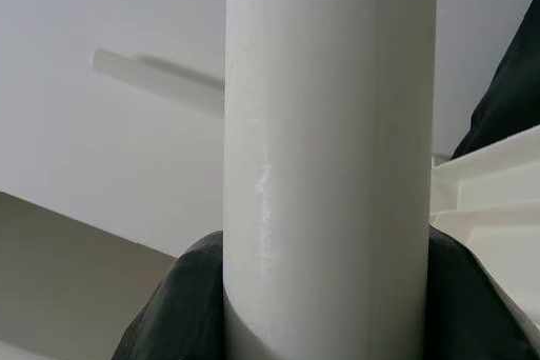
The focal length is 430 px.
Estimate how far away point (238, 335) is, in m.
0.06
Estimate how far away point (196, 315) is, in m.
0.06
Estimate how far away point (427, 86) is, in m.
0.07
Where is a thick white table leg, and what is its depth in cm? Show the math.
Location: (328, 77)
Edges: (225, 201), (427, 204)
Apparent size = sqrt((427 - 225)**2 + (204 - 201)**2) = 202 px
True size ~ 3.1 cm
Distance from the camera = focal length * true size / apparent size = 430 * 3.1 / 202 = 6.6 cm
